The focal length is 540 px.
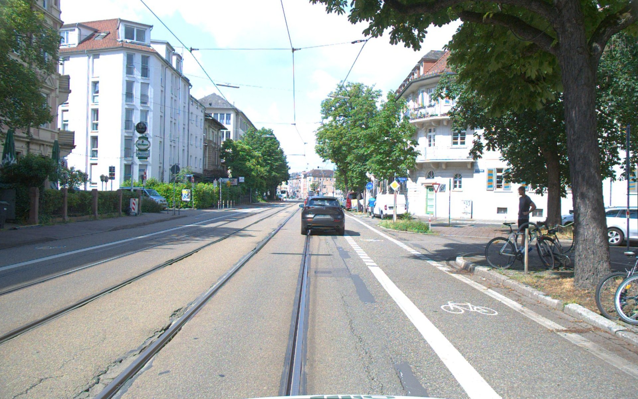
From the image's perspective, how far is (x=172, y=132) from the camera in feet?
211

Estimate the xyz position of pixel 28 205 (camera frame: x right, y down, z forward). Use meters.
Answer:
(-11.89, 0.37, 21.58)

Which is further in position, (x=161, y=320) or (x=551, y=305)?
(x=551, y=305)

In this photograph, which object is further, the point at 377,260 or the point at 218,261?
the point at 377,260

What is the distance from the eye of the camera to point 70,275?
994cm

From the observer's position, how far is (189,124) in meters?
73.3

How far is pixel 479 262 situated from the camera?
1304 centimetres

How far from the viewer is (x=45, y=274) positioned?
10074 mm

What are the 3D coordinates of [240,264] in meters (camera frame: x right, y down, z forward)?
(-1.90, 1.48, 12.22)

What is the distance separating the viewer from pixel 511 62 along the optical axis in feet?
38.4

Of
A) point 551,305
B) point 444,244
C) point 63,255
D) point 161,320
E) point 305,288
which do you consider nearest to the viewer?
point 161,320

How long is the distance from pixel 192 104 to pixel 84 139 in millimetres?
21349

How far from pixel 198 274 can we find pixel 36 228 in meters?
14.0

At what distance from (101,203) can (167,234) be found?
9715mm

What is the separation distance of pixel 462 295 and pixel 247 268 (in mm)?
4703

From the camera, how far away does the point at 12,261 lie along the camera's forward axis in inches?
476

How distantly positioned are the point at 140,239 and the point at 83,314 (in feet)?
40.5

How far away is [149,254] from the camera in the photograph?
1385cm

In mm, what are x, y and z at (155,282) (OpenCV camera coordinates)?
(-2939, 1427, 9351)

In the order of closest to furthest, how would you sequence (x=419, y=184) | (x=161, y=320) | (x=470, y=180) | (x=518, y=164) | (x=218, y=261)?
(x=161, y=320) < (x=218, y=261) < (x=518, y=164) < (x=470, y=180) < (x=419, y=184)

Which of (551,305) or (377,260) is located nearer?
(551,305)

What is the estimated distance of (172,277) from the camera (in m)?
9.95

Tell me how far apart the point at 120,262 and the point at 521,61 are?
964 cm
